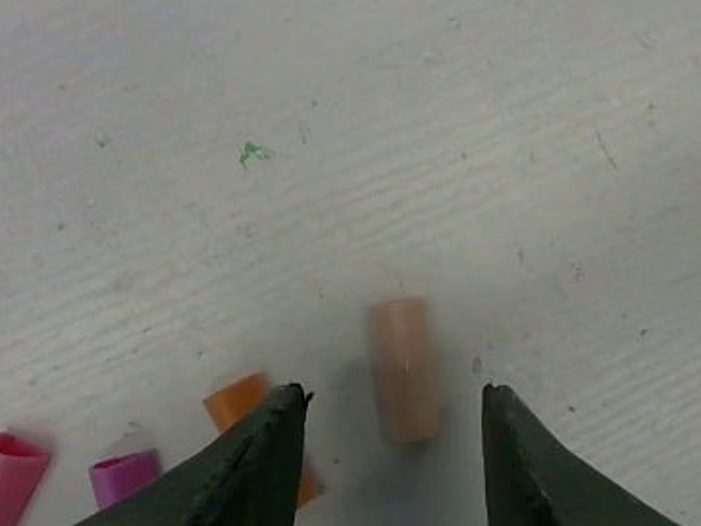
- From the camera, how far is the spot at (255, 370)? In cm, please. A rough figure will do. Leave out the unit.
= 17
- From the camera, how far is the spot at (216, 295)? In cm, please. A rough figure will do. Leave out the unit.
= 17
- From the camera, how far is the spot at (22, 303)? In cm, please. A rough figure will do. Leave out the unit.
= 18
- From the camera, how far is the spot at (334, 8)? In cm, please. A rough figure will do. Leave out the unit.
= 17
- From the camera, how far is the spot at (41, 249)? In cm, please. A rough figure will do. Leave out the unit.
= 18
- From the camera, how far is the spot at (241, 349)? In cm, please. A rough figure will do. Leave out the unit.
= 17
